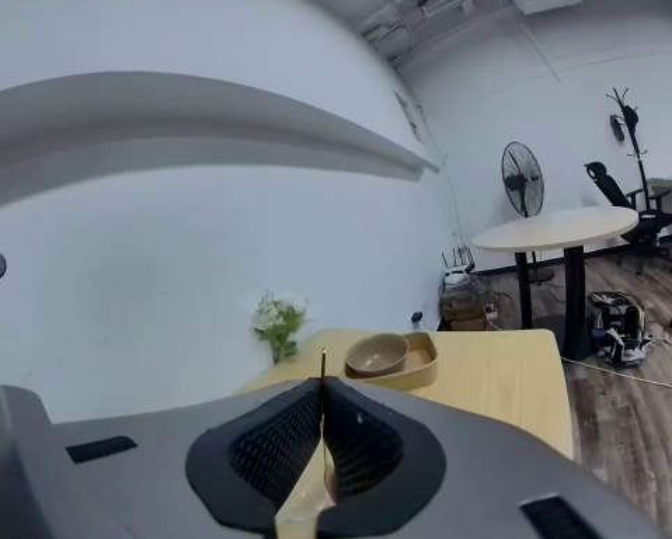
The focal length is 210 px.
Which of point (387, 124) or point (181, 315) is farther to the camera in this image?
point (387, 124)

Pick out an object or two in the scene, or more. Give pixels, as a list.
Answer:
- spoon (321,361)

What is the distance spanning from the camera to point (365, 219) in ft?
3.425

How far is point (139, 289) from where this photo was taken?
33.2cm

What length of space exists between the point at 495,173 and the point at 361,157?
76.84 inches

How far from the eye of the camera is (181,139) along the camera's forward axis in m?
0.426

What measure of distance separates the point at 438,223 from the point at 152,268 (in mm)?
2379

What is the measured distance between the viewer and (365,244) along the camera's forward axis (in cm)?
99.6

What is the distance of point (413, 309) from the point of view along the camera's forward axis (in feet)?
4.340

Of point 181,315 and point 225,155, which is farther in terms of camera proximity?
point 225,155

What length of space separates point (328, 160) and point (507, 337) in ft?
2.990

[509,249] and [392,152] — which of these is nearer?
[509,249]

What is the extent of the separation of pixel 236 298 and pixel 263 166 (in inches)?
16.93

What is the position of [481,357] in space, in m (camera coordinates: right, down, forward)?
(0.263, 0.155, 0.325)

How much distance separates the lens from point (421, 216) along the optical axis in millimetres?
1771

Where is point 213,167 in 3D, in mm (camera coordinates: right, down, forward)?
(-331, -283, 494)

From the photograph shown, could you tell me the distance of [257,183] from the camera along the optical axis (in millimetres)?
599

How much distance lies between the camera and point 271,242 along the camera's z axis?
60.7 centimetres
